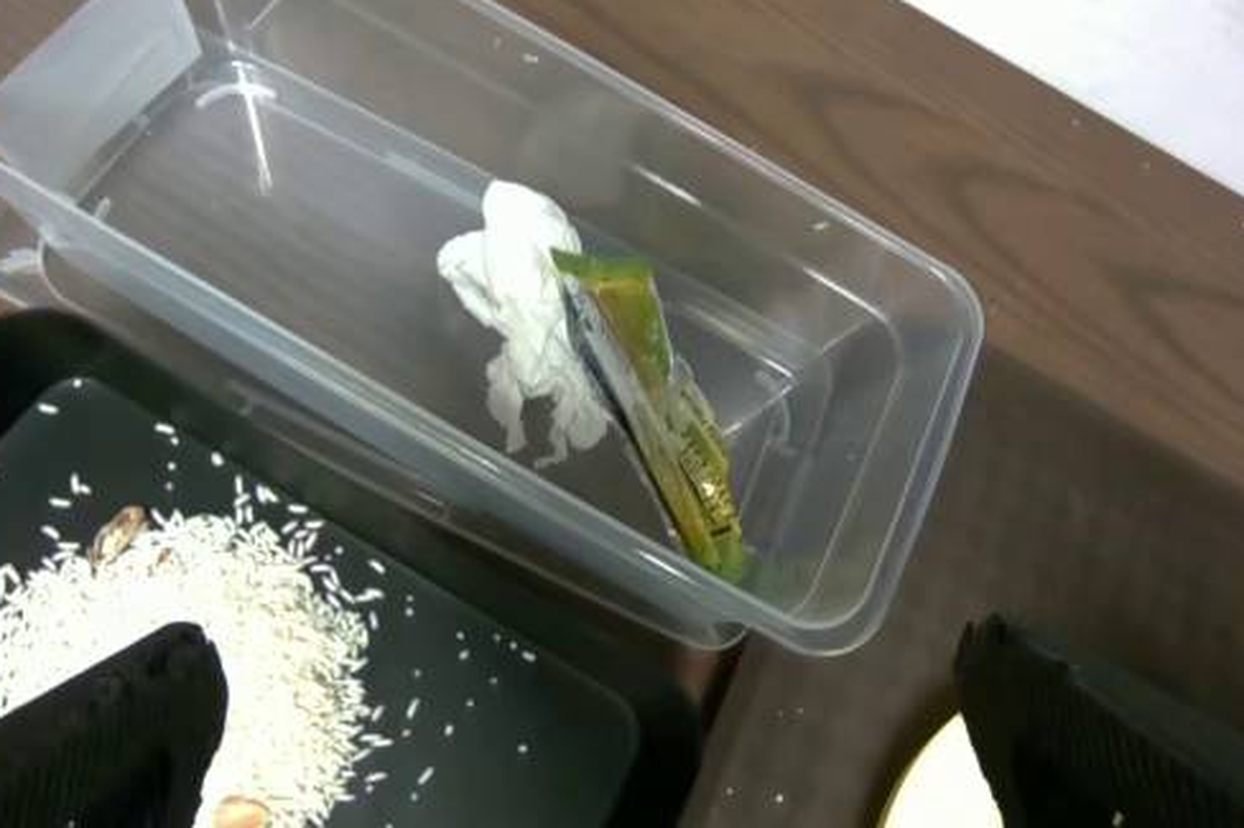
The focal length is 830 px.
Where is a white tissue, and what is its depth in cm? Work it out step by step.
Position in the image: (495, 268)
Edges: (487, 193), (578, 450)
Span in the image = sqrt((578 - 487)^2 + (450 - 193)^2) = 273 px
True span ≈ 10.4 cm
Distance from the camera = focal length * true span / span in the image = 830 * 10.4 / 273 = 31.6 cm
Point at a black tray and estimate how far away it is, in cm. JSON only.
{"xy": [582, 704], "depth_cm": 29.7}
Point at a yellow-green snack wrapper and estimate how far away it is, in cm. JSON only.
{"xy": [610, 294], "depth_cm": 31.1}
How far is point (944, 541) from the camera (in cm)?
35.2
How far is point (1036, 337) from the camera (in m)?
0.402
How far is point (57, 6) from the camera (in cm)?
26.9
